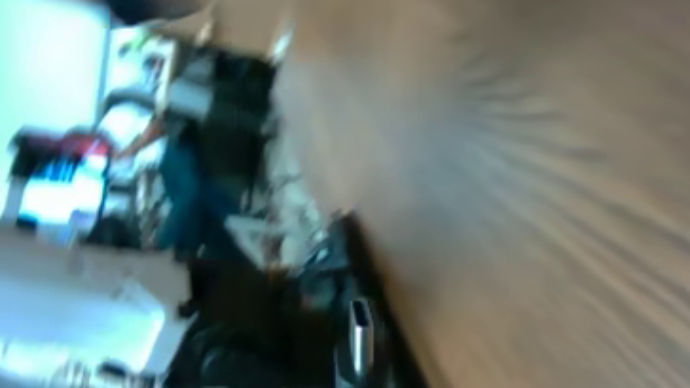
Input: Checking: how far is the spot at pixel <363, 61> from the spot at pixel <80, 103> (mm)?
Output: Approximately 3560mm.
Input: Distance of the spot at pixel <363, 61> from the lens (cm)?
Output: 61.2cm.
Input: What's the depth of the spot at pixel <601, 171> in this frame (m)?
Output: The camera is 0.299m from the spot at pixel <601, 171>.
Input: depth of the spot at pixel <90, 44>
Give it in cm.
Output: Maybe 372.5cm.
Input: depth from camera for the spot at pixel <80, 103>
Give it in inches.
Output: Estimated at 148.7in.
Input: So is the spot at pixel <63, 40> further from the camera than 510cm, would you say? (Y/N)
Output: N
